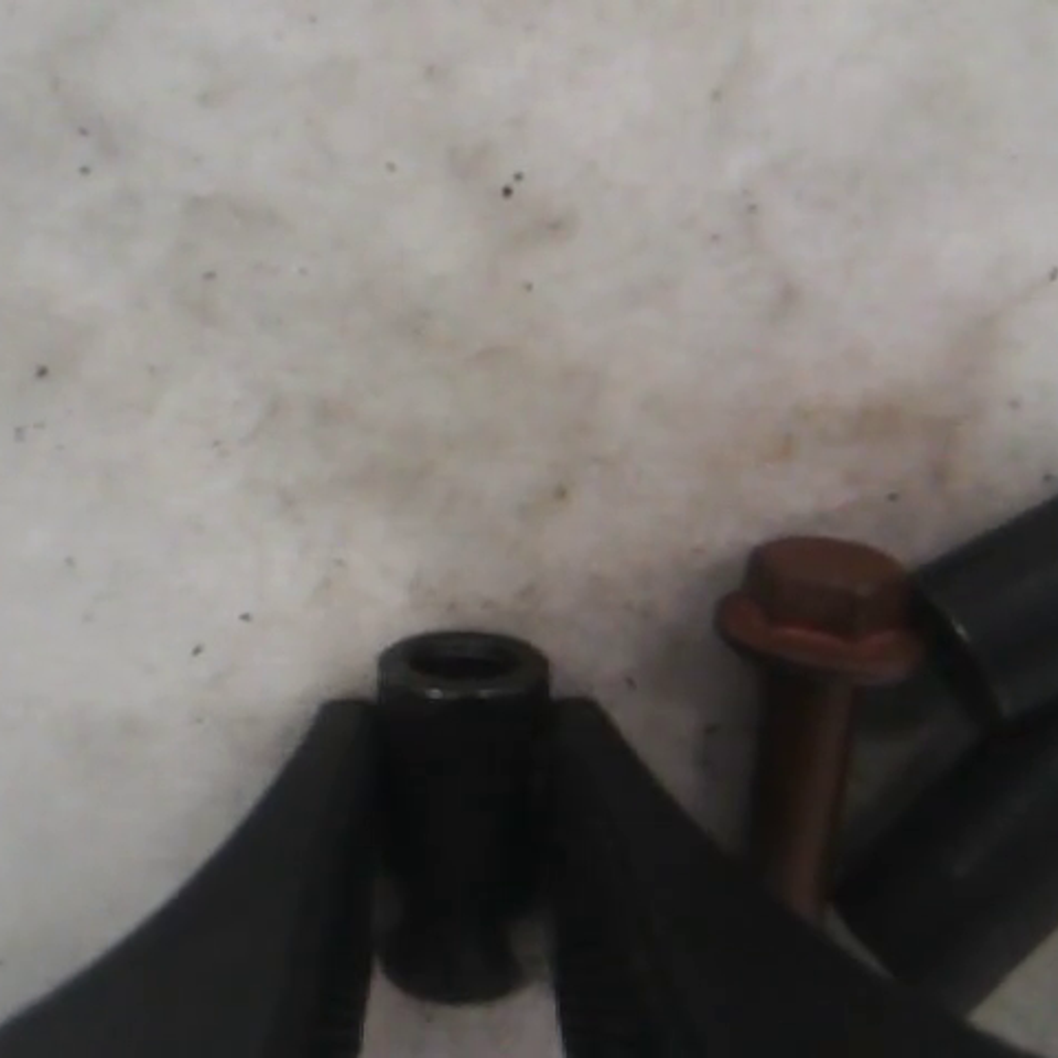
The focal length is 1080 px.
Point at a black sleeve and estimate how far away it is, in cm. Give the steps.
Position in the image: (461, 818)
Edge pixels: (462, 631), (462, 1003)
Apparent size = 1003 - 631 = 372 px
True size ≈ 3.6 cm
Depth = focal length × true size / apparent size = 1080 × 3.6 / 372 = 10.5 cm
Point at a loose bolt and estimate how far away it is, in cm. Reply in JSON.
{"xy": [818, 686], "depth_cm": 10.7}
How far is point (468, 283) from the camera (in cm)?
11.1
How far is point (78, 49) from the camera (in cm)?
10.5
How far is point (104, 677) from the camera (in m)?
0.12
